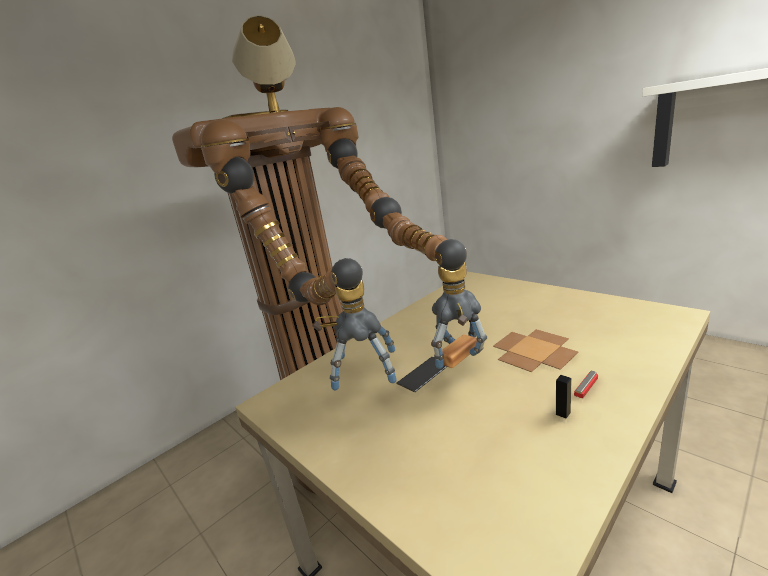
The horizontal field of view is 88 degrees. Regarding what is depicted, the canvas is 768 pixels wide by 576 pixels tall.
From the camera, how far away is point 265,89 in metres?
1.391

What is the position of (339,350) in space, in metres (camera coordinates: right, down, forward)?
(-0.118, 0.166, 1.062)

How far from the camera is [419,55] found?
3226 millimetres

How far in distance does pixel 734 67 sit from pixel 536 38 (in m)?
1.131

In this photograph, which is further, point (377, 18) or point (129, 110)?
point (377, 18)

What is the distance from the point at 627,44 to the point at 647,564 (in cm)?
263.2

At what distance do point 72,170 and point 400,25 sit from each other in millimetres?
2447

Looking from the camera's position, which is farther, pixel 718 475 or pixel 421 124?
pixel 421 124

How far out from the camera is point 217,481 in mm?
2067

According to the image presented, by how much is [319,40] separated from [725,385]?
3136 millimetres

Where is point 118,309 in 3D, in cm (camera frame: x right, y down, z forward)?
(-136.5, 11.1, 205.3)

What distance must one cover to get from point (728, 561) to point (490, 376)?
3.615ft

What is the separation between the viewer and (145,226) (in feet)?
6.810

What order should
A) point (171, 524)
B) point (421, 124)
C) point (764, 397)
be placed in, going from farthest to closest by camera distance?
point (421, 124) > point (764, 397) > point (171, 524)

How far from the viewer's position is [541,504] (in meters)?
0.811

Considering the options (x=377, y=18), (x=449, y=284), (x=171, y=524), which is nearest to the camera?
(x=449, y=284)

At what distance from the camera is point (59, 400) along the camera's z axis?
1943 mm

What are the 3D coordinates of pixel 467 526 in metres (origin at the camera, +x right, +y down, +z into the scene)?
(0.165, 0.472, 0.791)

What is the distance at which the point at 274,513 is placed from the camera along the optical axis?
1.834 metres

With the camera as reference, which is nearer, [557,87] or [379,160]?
[557,87]

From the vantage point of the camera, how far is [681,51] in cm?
219.5

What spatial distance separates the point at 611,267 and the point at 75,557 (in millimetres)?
3472

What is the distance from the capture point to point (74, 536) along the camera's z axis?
188.3cm
